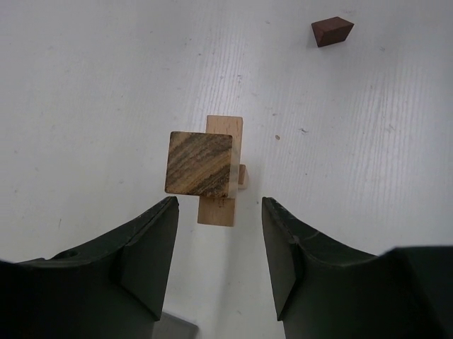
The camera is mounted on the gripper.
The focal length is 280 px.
Prompt: The reddish-brown block at 330,31 stays put; if you carried the striped brown wooden block at 200,171 there, would you move it right or left across the image?
Response: right

Prompt: If the robot picked up the striped brown wooden block at 200,171 and carried it over to the reddish-brown block at 330,31, would it move up or down in the image?
Response: up

Prompt: Seen from the camera, does the reddish-brown block at 330,31 have to move closer or farther to get over to the striped brown wooden block at 200,171?
Response: closer

